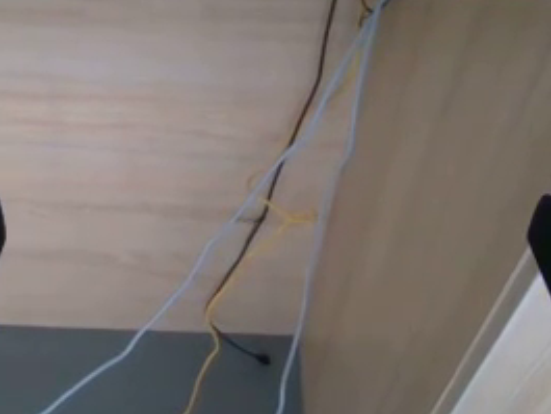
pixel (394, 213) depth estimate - 0.783 m.
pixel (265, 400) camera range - 1.249 m.
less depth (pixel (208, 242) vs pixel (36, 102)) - Pixel (36, 102).
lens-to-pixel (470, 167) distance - 0.588 m.
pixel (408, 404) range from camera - 0.698 m.
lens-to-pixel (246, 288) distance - 1.245 m.
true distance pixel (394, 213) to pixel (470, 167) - 0.201 m.
